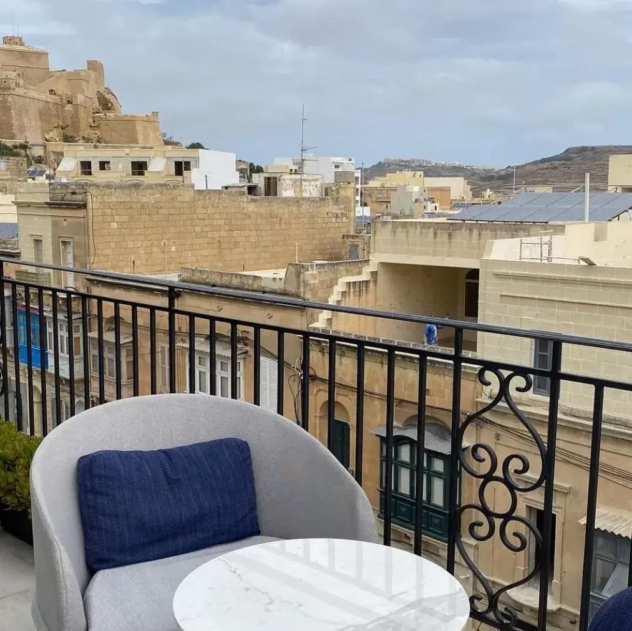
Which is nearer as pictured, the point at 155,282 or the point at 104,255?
the point at 155,282

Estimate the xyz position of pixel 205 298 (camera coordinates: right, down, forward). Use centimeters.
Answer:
(-239, -35, 1842)

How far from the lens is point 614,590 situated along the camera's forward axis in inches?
585

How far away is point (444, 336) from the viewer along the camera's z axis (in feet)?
67.8

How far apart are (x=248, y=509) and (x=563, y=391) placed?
12812mm

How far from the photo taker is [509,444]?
1436cm

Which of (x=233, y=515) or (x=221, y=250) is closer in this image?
(x=233, y=515)

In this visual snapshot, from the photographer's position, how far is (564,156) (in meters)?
63.6

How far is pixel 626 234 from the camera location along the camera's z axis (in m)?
21.1

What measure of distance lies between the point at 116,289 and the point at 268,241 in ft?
35.8

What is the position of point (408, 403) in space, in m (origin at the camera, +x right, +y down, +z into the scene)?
(1.63, 1.56, 14.93)

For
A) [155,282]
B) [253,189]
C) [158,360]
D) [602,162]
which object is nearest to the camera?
[155,282]

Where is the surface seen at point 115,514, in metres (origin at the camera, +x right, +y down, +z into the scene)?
(-0.58, 0.57, 2.43)

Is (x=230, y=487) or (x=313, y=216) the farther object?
(x=313, y=216)

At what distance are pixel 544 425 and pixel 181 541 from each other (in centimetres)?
1088

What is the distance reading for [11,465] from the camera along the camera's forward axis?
3414 millimetres

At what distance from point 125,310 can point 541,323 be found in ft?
27.0

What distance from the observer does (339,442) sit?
1458cm

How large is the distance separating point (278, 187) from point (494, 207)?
604 inches

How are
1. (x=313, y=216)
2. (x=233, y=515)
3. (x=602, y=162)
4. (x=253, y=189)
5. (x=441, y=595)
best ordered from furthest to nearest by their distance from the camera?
(x=602, y=162)
(x=253, y=189)
(x=313, y=216)
(x=233, y=515)
(x=441, y=595)

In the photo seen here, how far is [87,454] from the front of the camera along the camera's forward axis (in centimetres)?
251

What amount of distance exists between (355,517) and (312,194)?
3825 centimetres

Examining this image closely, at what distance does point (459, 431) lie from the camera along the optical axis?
2539 millimetres
